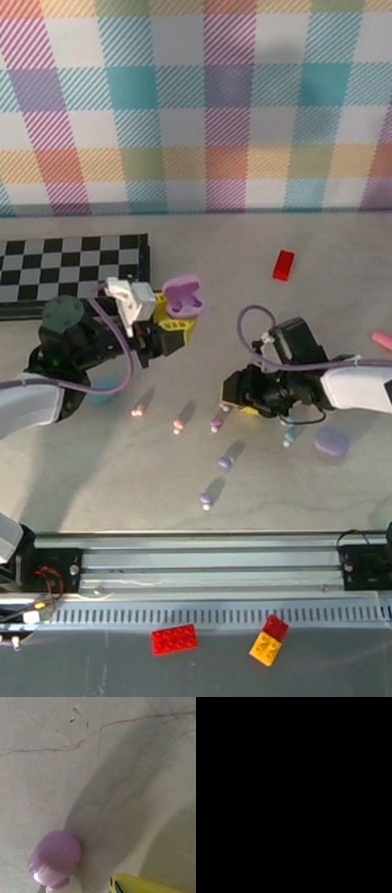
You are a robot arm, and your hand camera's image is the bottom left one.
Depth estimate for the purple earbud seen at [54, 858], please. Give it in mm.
97 mm.

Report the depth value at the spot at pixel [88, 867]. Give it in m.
Somewhere near 0.106 m.

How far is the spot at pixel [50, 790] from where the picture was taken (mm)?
Depth: 107 mm.

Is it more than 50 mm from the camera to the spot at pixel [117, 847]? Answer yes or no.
Yes.

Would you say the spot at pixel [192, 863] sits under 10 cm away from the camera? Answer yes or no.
Yes.

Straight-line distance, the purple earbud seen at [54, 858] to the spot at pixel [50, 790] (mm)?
Around 24 mm.

